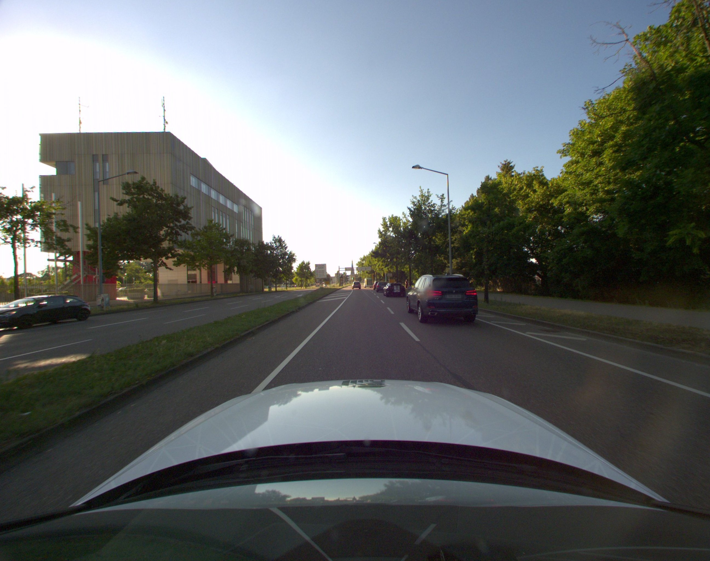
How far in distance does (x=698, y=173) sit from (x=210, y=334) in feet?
35.0

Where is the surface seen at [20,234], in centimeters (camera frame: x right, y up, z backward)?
(-1925, 252, -1509)

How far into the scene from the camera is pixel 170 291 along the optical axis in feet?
121

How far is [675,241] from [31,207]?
31.4 metres

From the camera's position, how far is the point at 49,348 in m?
6.99

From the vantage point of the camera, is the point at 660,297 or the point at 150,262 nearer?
the point at 660,297

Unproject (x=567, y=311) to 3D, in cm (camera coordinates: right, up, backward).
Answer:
(818, -125, -1046)

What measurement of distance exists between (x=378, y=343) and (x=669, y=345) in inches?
230

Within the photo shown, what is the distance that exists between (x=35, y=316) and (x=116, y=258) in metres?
10.5

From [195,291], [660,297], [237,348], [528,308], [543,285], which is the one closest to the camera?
[237,348]

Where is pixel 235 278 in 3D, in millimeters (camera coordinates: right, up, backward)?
(-27748, 111, -59030)

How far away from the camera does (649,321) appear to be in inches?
308

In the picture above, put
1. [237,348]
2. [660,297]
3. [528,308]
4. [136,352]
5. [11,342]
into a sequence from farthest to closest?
[660,297] → [528,308] → [11,342] → [237,348] → [136,352]

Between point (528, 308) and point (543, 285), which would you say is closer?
point (528, 308)

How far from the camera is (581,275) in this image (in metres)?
16.1

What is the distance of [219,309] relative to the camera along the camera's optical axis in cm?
1700

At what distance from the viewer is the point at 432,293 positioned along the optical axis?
8.57 metres

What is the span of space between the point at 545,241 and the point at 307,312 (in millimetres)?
20218

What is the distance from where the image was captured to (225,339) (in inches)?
250

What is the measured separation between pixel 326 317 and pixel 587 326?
28.7 ft

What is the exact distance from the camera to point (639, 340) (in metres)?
5.73

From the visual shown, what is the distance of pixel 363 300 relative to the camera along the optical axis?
2121 cm
